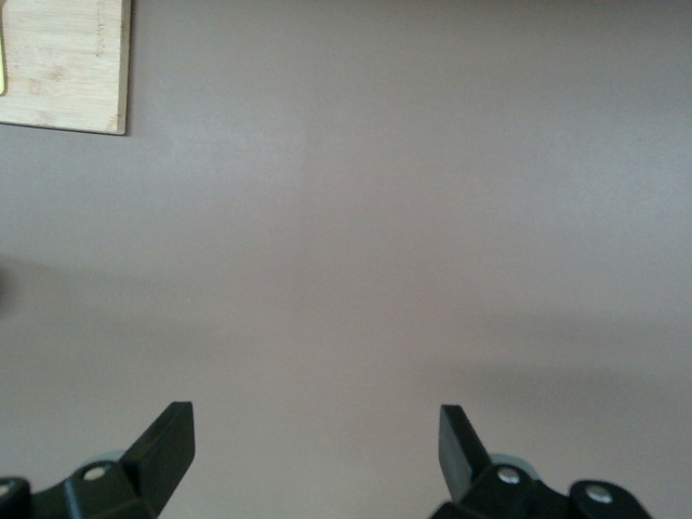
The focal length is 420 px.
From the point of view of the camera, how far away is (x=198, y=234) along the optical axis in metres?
0.538

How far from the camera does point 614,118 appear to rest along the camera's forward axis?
47.2 cm

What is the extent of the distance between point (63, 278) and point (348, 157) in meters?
0.420

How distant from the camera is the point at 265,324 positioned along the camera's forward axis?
0.544 m

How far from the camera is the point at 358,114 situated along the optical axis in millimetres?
500

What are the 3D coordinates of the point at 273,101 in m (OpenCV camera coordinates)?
(-0.092, -0.195, 0.508)

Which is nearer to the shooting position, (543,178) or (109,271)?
(543,178)

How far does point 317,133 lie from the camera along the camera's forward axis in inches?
19.96

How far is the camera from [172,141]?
52.6cm

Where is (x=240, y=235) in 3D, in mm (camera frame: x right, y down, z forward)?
(-137, -33, 532)

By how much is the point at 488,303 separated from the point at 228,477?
0.424 meters

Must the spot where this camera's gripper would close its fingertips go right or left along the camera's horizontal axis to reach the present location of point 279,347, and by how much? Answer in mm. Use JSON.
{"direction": "left", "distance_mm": 79}

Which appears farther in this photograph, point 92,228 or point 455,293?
point 92,228

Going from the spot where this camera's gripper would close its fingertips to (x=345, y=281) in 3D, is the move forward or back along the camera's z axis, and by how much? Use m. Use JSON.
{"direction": "forward", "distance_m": 0.362}

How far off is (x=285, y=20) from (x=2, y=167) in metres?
0.423

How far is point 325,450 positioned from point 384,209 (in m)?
0.328

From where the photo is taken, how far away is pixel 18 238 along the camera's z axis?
1.846ft

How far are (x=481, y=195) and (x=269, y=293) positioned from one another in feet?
0.947

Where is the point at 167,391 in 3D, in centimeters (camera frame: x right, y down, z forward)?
(-24.9, 17.9, 56.9)

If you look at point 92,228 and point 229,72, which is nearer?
point 229,72

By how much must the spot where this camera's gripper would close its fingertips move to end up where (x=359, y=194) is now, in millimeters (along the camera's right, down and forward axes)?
(24, -142, 347)

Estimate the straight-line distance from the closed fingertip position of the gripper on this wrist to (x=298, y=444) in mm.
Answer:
441

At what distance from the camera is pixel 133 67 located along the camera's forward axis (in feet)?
1.703

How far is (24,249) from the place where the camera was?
564mm

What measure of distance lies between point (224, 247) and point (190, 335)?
0.130m
